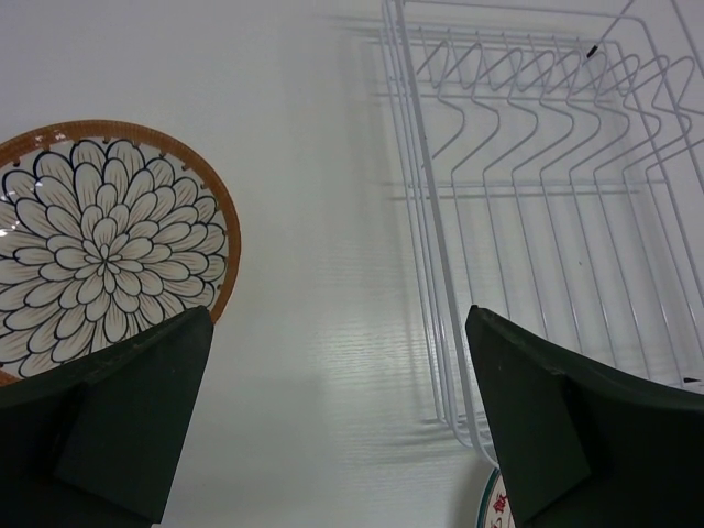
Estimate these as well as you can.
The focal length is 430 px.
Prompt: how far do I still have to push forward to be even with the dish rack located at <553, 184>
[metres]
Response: roughly 0.252 m

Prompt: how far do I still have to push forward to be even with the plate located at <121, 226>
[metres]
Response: roughly 0.154 m

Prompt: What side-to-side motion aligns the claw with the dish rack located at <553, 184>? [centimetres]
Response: 20.5 cm right

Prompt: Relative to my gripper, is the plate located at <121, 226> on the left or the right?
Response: left

